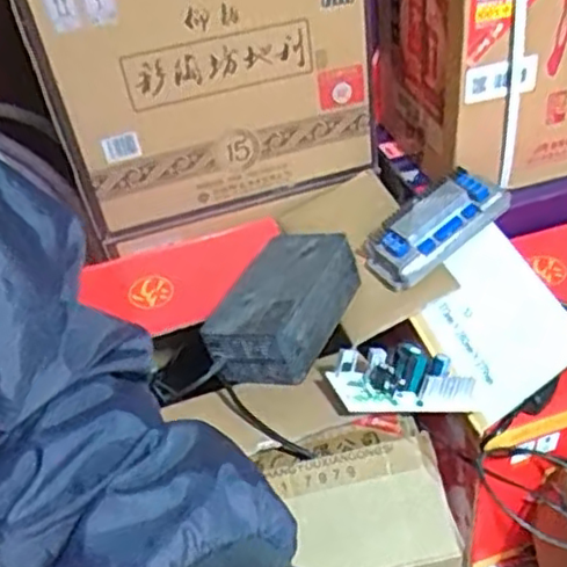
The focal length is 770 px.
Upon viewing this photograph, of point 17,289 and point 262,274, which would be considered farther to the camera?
point 262,274

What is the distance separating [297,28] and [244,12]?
2.50 inches

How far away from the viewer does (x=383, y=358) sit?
2.502 ft

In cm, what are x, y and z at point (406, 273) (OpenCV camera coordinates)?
(14.2, -1.1, 87.5)

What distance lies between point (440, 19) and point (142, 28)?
321 mm

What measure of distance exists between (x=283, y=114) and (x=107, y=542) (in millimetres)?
775

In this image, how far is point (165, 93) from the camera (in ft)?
3.086

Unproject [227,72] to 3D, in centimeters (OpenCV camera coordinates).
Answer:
(-6.0, -24.0, 94.7)

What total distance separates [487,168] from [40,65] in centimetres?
51.3

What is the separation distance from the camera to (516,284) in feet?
2.664

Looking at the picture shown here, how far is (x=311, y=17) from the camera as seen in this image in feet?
3.023

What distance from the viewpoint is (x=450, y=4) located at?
84.6 centimetres

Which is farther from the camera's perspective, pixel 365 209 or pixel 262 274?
pixel 365 209

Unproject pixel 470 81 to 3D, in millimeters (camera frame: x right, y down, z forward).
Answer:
(210, -221, 872)

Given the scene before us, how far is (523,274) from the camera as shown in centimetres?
81.2

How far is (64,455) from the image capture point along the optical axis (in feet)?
1.046

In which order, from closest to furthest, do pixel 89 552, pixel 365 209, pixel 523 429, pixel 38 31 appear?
1. pixel 89 552
2. pixel 523 429
3. pixel 38 31
4. pixel 365 209

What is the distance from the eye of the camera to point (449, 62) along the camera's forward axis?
2.893 feet

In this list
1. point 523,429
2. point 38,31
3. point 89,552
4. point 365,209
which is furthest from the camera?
point 365,209

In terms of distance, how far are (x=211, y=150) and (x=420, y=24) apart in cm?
29.0

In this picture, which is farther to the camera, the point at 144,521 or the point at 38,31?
the point at 38,31

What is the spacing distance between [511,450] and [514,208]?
0.994 feet

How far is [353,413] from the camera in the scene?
736 millimetres
